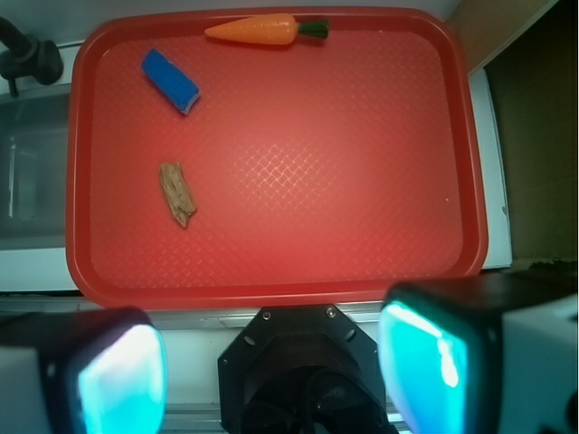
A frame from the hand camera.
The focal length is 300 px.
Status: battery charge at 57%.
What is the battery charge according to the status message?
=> The battery charge is 57%.
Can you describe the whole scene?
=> A red tray holds an orange toy carrot, a blue block-like object and a brown piece that looks like wood. Dark gripper parts with glowing cyan surfaces show at the bottom of the view. A grey basin with a dark tap is at the left.
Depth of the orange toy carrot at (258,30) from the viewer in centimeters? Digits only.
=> 29.5
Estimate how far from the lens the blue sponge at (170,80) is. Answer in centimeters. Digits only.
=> 29.4
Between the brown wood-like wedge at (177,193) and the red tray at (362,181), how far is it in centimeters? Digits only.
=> 18.3
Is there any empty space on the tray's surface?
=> Yes, much of the tray is empty.
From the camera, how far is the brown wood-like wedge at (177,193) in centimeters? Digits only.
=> 29.1
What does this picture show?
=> It shows a top-down view of a red tray with a few small objects on it, seen from above a gripper.
